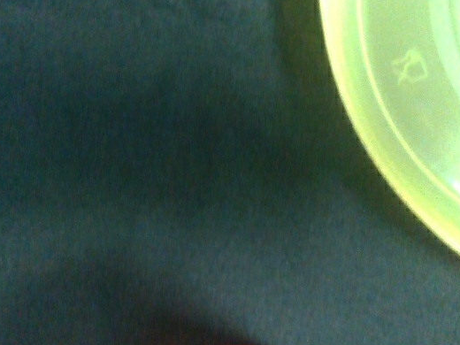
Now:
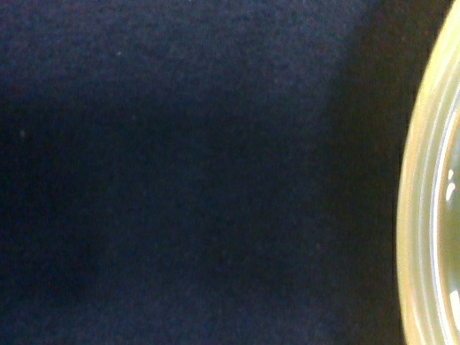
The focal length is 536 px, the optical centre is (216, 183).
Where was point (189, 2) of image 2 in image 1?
out of view
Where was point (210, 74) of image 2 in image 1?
out of view
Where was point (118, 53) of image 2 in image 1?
out of view
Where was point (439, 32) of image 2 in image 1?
out of view
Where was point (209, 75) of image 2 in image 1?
out of view
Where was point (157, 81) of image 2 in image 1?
out of view
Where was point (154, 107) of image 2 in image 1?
out of view
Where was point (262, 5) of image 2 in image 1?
out of view
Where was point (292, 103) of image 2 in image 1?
out of view
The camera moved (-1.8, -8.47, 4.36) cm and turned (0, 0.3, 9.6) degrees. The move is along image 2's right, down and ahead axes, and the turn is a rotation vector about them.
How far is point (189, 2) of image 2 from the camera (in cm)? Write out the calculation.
Same point in image 1: out of view, so can't triangulate
Depth by eye ≈ 12.0 cm
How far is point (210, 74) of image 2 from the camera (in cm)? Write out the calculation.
Same point in image 1: out of view, so can't triangulate
Depth by eye ≈ 12.0 cm
